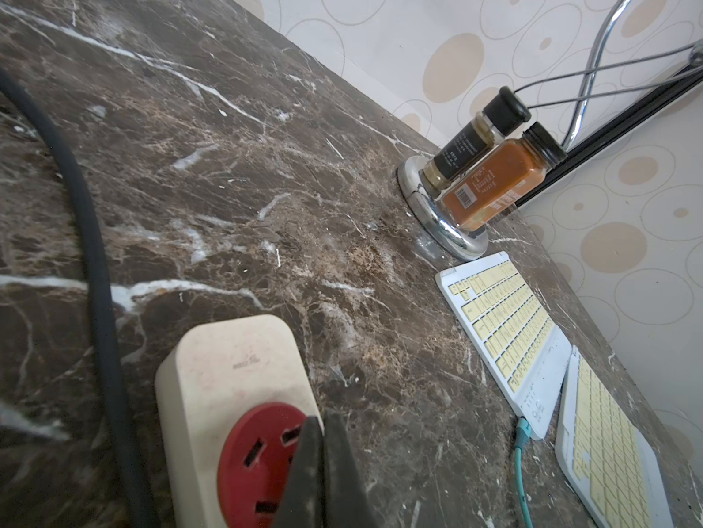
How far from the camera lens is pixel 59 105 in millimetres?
131

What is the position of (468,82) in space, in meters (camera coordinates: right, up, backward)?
(0.207, 0.306, -0.560)

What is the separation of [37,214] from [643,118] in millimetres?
989

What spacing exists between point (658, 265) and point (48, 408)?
2.965 ft

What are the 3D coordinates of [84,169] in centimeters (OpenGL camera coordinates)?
(-12.3, 4.1, -12.4)

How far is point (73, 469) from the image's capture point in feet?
0.26

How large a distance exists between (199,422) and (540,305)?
487 mm

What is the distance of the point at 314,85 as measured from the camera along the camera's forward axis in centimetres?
35.5

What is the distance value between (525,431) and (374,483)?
0.526 ft

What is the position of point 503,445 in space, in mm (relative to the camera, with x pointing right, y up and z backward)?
(109, -123, -229)

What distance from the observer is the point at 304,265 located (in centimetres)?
18.7

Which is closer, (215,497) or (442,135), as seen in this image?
(215,497)

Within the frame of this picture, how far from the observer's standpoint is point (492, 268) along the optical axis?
0.40 metres

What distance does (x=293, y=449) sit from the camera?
0.10 meters

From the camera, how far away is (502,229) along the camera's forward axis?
56.9 centimetres

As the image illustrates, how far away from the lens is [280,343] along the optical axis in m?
0.11

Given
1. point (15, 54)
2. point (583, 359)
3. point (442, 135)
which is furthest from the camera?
point (442, 135)

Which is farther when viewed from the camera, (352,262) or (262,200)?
(352,262)

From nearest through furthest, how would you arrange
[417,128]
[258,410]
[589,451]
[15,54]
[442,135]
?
[258,410] < [15,54] < [589,451] < [417,128] < [442,135]

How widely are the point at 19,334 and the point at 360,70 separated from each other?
521 mm

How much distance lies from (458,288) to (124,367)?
0.28 meters

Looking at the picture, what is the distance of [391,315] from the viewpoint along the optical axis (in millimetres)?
221

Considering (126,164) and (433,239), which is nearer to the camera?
(126,164)
